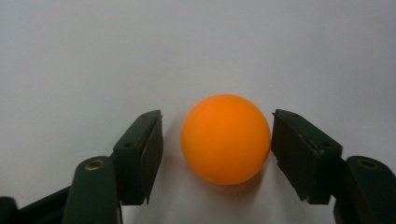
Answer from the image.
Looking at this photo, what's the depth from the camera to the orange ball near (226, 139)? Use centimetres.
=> Roughly 8 cm.
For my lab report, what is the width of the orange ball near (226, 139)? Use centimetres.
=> Roughly 4 cm.
